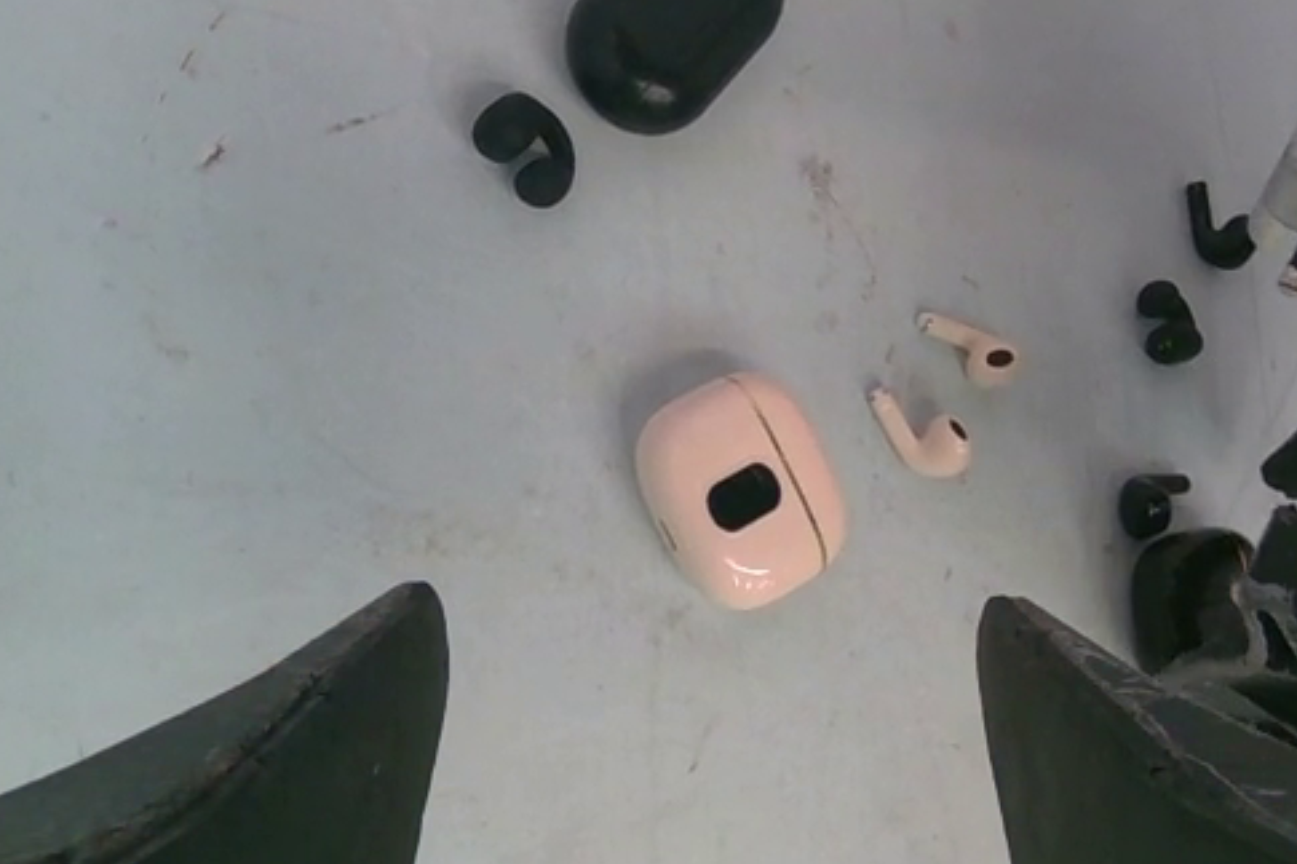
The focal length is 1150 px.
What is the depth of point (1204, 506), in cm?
36.5
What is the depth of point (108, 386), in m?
0.233
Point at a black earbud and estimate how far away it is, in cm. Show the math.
Location: (525, 145)
Opposite edges: (490, 103), (568, 191)
Span in the image = √((568 - 490)² + (191 - 103)²) = 118 px
True span ≈ 2.6 cm
Distance = focal length × true span / span in the image = 1150 × 2.6 / 118 = 25.3 cm
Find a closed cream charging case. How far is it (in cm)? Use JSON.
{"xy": [742, 488], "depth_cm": 26.7}
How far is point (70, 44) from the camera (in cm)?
23.6
